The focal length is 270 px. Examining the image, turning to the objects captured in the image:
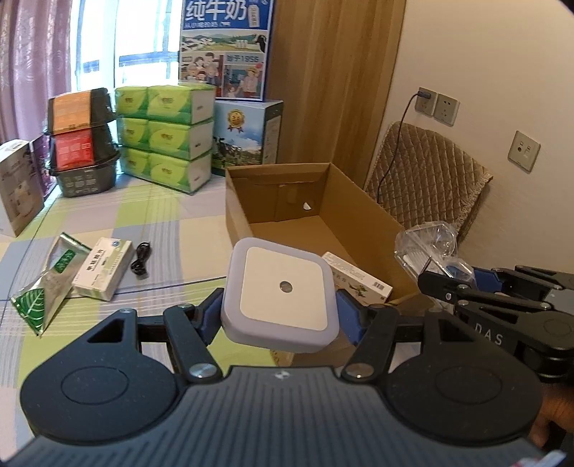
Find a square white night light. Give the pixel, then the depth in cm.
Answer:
[280, 298], 13.5 cm

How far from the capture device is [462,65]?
1.871ft

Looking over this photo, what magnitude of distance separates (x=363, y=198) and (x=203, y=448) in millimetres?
450

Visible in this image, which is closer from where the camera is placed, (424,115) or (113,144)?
(113,144)

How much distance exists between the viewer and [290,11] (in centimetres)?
57.7

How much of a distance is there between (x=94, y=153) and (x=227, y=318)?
0.612 meters

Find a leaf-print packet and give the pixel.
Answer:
(43, 284)

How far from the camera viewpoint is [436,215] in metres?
0.722

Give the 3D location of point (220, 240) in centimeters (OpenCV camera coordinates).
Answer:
(-11.7, 2.2, 50.1)

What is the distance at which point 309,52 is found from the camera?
2.233ft

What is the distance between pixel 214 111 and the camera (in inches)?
23.79

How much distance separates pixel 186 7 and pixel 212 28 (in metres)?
0.097

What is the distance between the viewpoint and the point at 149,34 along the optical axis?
1.206 meters

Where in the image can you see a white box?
[18, 187]

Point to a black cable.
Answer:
(142, 259)

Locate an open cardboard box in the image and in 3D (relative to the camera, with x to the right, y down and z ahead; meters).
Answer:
(344, 201), at (0.121, -0.052, 0.501)

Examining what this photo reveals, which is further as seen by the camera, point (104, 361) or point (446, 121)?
point (446, 121)

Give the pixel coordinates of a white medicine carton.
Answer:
(359, 282)

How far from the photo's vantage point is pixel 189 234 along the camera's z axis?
50.2cm

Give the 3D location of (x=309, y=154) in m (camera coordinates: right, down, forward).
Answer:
(0.098, -0.261, 0.909)

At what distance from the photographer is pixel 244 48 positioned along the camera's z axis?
1.728 ft

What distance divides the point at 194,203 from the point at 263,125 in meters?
0.241

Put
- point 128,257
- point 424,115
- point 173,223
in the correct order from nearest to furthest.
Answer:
point 128,257, point 173,223, point 424,115
